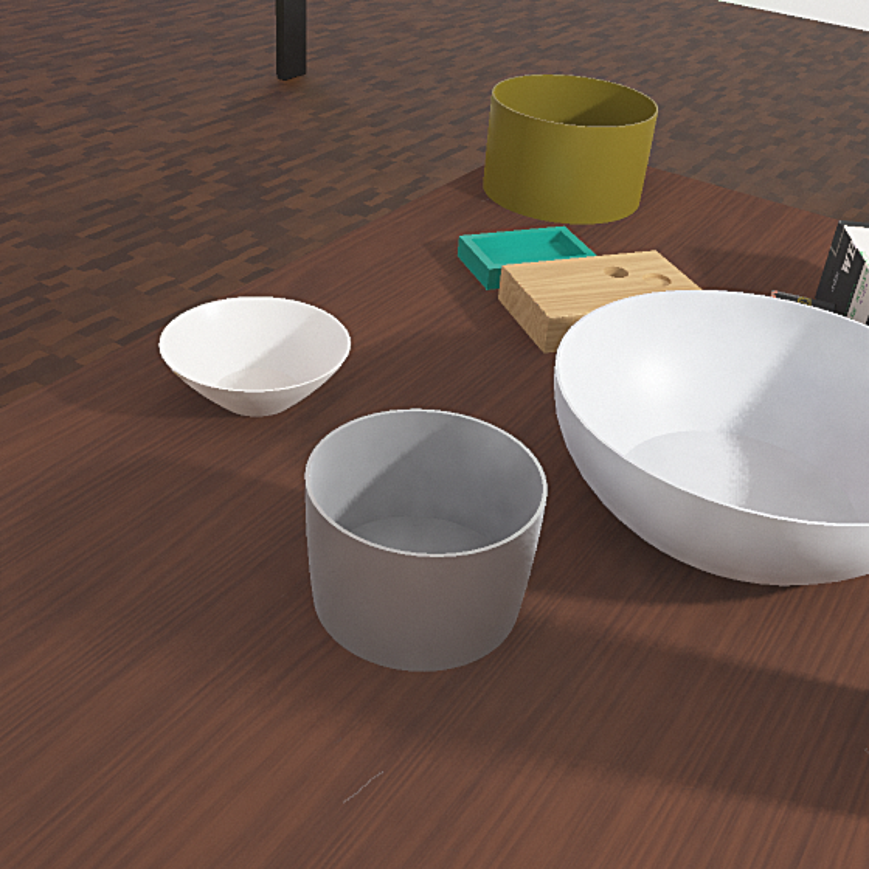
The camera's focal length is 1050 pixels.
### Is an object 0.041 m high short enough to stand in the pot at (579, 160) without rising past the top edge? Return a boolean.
true

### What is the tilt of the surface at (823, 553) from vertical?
13°

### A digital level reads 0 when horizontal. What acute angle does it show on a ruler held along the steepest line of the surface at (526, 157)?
90°

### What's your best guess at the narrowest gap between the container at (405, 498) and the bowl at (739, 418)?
0.033 m

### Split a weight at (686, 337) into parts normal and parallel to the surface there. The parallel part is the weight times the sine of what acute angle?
68°

